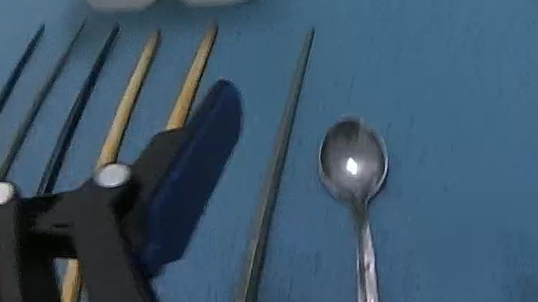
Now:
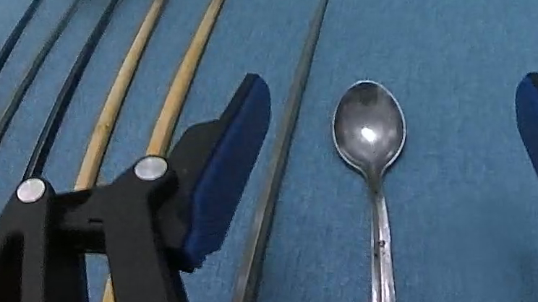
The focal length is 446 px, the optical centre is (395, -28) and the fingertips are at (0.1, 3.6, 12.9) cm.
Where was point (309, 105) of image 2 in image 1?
[297, 142]
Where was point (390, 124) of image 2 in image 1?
[372, 156]
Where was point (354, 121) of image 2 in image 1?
[339, 155]
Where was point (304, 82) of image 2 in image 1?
[292, 120]
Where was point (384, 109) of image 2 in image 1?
[366, 143]
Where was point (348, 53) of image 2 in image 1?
[333, 89]
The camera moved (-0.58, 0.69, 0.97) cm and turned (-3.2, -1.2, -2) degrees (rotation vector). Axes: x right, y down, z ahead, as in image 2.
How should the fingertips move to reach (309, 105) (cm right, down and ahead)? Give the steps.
Match in image 1: (297, 142)
Lens distortion: too large to triangulate
Depth by eye: about 18.2 cm
Right of the camera: about -3.6 cm
Down from the camera: about 5.7 cm
Offset = (right, down, depth) - fingertips = (-3.6, 5.7, 18.2) - (0.1, 3.6, 12.9) = (-3.7, 2.1, 5.3) cm
If I closed now, would that point be between the fingertips? no
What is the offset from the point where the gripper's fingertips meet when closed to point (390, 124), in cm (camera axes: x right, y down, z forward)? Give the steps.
Match in image 1: (372, 156)
Lens distortion: too large to triangulate
Depth by eye: about 16.7 cm
Right of the camera: about -0.2 cm
Down from the camera: about 5.9 cm
Offset = (right, down, depth) - fingertips = (-0.2, 5.9, 16.7) - (0.1, 3.6, 12.9) = (-0.3, 2.3, 3.8) cm
If I closed now, would that point be between the fingertips? no
